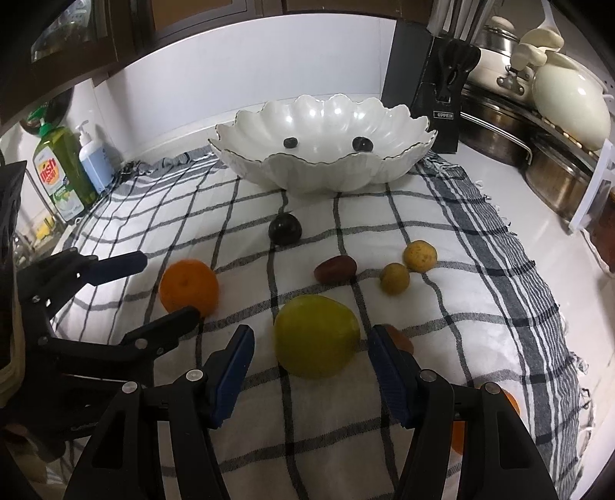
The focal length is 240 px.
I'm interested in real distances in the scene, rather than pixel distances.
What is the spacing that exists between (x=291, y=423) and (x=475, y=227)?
24.3 centimetres

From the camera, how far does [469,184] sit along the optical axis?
9.85 inches

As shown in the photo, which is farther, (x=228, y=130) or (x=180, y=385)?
(x=228, y=130)

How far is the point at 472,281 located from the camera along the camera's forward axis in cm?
16.4

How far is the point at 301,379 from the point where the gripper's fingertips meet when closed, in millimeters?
35

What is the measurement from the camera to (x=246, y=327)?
4.40 inches

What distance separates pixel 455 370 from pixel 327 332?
3.74 inches

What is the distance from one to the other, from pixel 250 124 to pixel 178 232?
207 millimetres

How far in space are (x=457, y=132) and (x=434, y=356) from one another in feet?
1.163

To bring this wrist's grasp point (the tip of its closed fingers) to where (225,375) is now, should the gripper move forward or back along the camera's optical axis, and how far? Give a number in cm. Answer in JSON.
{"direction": "back", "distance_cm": 5.3}

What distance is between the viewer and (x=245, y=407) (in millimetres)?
122

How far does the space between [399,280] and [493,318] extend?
0.088 metres

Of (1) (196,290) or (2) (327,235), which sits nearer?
(1) (196,290)

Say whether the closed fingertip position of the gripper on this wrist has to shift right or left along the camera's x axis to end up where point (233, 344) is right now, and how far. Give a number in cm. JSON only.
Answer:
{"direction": "left", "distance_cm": 3.6}

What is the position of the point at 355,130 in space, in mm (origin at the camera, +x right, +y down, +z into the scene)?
(71, -215, 334)

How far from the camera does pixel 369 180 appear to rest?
20.6 cm

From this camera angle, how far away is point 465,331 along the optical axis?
13.8 centimetres

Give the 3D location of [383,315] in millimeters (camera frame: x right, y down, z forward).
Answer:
(50, 35, 155)

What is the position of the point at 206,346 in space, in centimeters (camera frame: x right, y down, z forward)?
(-7.4, 5.8, 15.0)

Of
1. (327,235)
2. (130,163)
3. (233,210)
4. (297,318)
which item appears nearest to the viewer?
(297,318)

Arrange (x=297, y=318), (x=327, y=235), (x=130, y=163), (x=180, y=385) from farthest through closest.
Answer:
(x=130, y=163) > (x=327, y=235) > (x=297, y=318) > (x=180, y=385)

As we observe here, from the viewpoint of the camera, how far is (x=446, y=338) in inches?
5.44

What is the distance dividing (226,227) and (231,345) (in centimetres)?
16.2

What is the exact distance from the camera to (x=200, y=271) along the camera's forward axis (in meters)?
0.154

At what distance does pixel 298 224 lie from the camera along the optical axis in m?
0.198

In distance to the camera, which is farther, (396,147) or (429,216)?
(396,147)

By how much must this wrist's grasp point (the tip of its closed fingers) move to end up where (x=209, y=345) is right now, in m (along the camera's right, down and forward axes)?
(-0.073, 0.021, 0.021)
